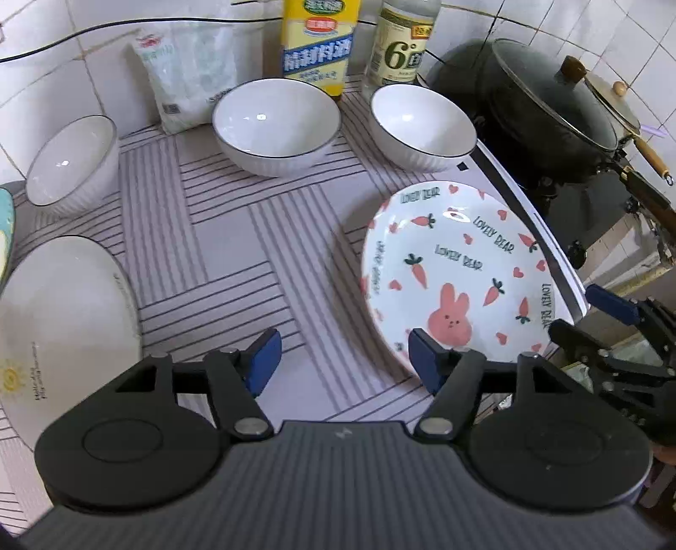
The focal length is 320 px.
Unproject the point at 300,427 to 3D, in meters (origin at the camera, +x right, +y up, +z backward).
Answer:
(-0.009, -0.035, -0.060)

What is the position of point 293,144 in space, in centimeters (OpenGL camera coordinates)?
(-4.9, 12.5, -31.5)

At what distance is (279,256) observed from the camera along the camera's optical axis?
27.3cm

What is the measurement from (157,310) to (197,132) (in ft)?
0.697

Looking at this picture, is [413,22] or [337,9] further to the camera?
[413,22]

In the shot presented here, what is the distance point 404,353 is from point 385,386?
0.035 meters

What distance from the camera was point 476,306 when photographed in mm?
276

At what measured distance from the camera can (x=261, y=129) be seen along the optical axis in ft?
0.983

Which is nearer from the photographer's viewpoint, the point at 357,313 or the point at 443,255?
the point at 357,313

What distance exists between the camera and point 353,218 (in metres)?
0.301

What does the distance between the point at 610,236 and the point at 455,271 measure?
26.78 inches

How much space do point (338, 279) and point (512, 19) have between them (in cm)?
58.4

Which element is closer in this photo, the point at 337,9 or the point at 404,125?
the point at 337,9

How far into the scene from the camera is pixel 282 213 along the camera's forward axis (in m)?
0.292

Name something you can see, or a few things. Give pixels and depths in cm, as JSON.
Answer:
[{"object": "striped mat", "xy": [237, 262], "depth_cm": 26.5}]

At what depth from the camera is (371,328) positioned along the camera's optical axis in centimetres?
25.9

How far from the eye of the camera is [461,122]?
1.051 ft

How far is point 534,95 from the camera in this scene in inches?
12.12
